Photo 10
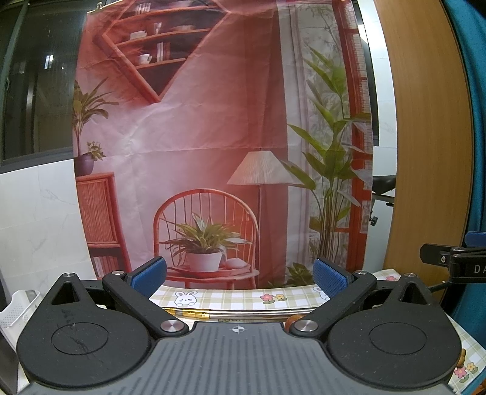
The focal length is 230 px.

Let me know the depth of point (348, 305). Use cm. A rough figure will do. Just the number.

7

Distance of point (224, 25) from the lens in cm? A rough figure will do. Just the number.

67

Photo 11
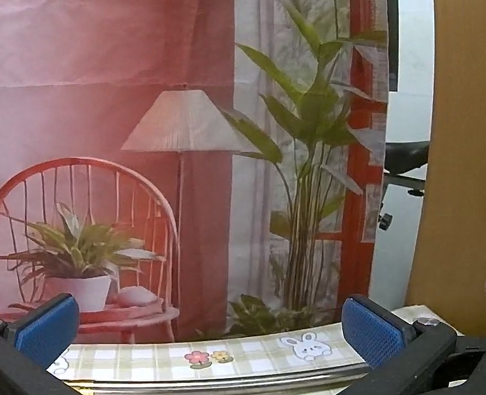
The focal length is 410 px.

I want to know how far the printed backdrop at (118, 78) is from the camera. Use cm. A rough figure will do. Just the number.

73

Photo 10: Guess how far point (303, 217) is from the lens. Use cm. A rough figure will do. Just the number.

86

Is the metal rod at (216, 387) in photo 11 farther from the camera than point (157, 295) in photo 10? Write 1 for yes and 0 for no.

0

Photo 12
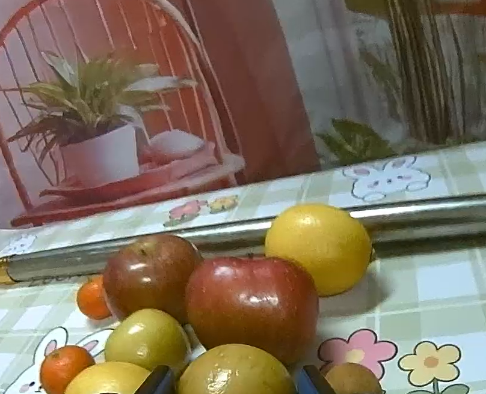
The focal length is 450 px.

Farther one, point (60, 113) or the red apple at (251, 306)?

point (60, 113)

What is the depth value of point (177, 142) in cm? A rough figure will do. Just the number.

69

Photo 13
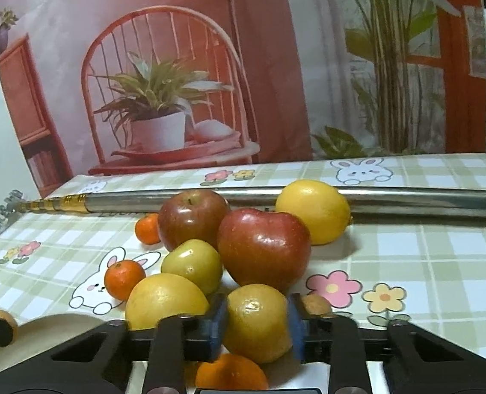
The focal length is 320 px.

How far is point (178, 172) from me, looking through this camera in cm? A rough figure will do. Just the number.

53

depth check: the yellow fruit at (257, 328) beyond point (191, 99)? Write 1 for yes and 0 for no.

0

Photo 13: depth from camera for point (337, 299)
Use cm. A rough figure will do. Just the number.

21

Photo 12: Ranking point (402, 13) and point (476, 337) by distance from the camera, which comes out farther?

point (402, 13)

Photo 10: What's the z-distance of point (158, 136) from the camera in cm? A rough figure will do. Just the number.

76

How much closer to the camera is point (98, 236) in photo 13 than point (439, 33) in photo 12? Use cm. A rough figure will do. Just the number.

17

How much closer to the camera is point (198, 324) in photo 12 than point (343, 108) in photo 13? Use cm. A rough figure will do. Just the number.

38

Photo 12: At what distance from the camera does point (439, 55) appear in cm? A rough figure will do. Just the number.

55

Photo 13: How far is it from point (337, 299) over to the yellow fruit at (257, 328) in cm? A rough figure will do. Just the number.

9

